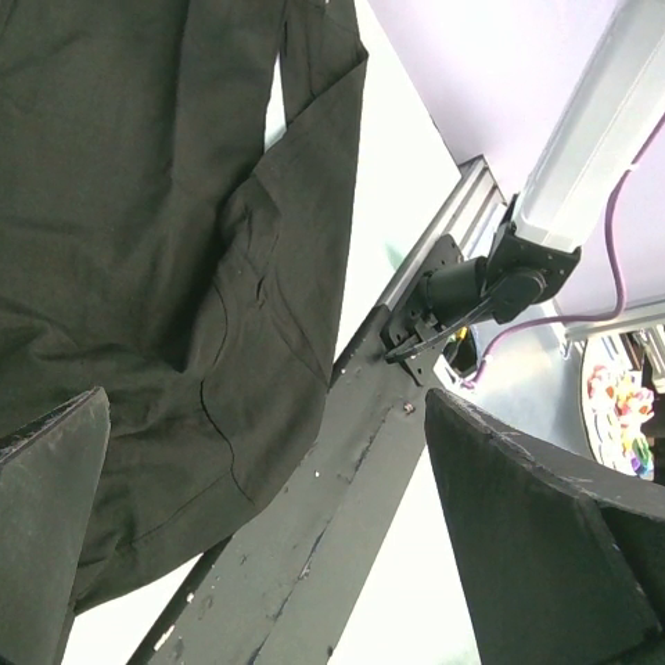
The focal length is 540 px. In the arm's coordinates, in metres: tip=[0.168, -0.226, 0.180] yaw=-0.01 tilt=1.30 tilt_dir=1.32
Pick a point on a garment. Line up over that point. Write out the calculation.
Garment: at (61, 218)
Where the gripper would land: (46, 456)
Error right in the image ≈ -0.008 m (measured parallel to the ground, though from here the point appears right of the landing spot)
Error up in the image ≈ 0.132 m
Image right, in the arm's axes = (cos(yaw), sin(yaw)) = (cos(-0.01), sin(-0.01)) = (1.000, -0.010)
Image up, in the arm's axes = (-sin(yaw), cos(yaw)) = (0.010, 1.000)
Move = error right × image right + error up × image up = -0.008 × (1.000, -0.010) + 0.132 × (0.010, 1.000) = (-0.007, 0.132) m
New position = tip + move = (0.168, -0.226) + (-0.007, 0.132) = (0.161, -0.094) m
Distance to move = √((-0.007)² + 0.132²) = 0.132 m
Already lined up (within 0.02 m)? 0.132 ≥ 0.02, so no
